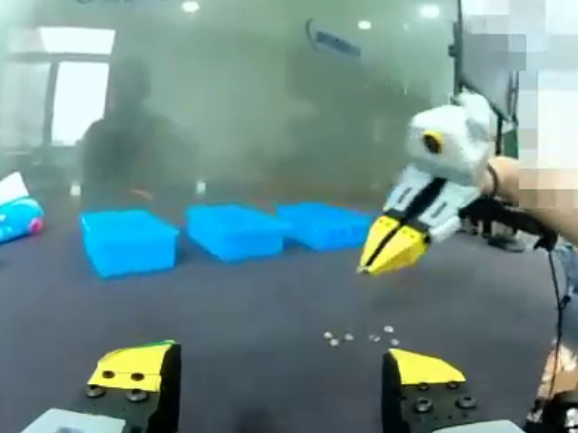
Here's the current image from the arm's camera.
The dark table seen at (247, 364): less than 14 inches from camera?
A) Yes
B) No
A) Yes
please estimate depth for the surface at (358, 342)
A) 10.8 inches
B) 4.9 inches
A) 10.8 inches
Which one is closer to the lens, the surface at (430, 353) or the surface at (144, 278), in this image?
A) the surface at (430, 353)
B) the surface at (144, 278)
A) the surface at (430, 353)
